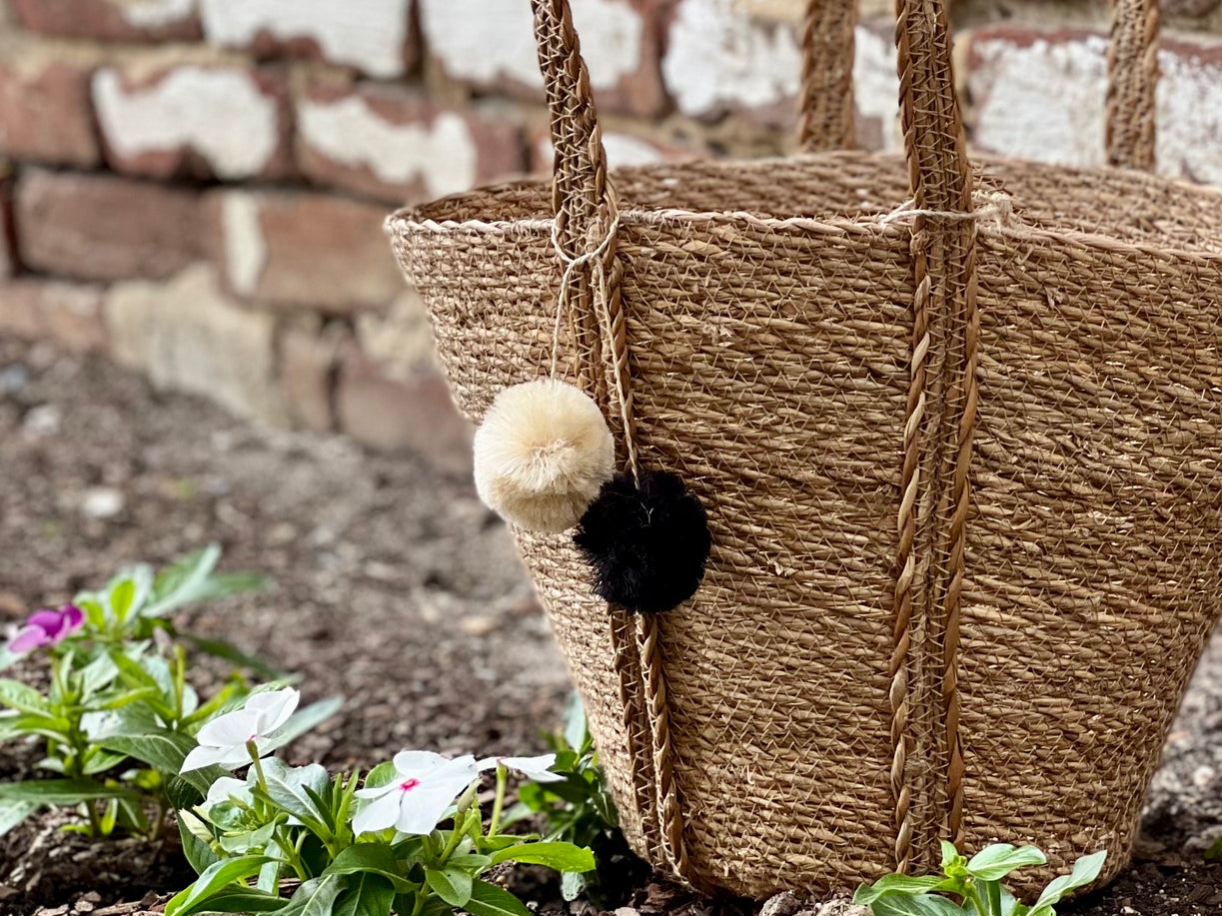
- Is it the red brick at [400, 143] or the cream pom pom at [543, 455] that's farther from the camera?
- The red brick
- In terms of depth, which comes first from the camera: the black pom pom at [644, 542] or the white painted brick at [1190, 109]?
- The black pom pom
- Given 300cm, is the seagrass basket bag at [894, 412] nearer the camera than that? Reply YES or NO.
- YES
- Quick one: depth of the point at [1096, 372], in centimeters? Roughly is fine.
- 152cm
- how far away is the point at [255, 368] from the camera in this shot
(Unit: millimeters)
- 2564mm
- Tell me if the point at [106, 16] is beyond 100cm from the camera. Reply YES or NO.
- YES
